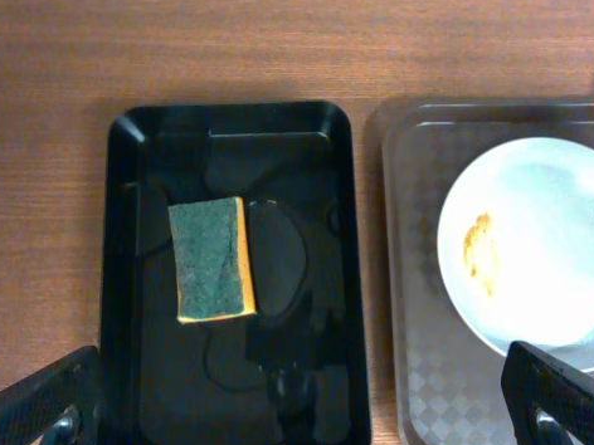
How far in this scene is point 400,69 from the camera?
371mm

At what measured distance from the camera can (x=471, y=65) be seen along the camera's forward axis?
372 mm

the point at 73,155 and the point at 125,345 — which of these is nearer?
the point at 125,345

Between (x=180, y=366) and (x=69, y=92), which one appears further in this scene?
(x=69, y=92)

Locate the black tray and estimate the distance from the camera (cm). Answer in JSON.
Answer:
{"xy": [142, 135], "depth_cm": 34.8}

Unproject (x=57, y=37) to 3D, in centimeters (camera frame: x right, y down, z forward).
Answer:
(-22.0, -17.1, 37.8)

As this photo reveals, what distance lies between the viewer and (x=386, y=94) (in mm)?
366

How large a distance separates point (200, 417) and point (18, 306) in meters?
0.173

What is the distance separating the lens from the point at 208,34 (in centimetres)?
37.8

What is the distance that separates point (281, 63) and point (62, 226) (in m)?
0.237

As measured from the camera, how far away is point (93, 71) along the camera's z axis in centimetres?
37.1

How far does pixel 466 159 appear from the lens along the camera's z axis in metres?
0.354

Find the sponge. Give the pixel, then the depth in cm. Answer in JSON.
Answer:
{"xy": [214, 259], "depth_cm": 30.7}

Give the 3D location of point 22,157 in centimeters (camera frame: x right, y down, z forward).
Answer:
(-23.7, -5.6, 35.5)

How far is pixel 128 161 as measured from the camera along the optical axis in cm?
33.8

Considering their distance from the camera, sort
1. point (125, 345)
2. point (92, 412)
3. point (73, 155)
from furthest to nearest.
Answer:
point (73, 155), point (125, 345), point (92, 412)

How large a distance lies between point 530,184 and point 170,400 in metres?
0.345

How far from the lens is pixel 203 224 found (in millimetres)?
312

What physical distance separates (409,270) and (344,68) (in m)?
0.191
